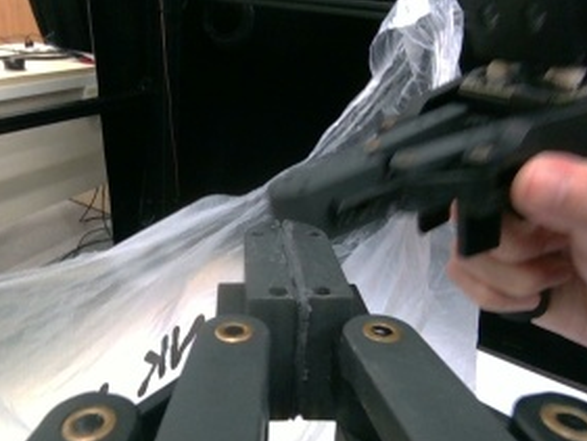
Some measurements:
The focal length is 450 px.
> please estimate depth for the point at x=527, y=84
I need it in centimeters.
18.0 cm
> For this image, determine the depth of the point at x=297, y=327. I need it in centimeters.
8.1 cm
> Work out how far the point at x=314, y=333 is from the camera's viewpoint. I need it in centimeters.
8.0 cm
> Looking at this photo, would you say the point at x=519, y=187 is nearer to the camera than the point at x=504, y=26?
Yes
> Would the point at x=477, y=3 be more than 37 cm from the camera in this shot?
No
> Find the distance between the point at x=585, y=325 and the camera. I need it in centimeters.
22.3 cm
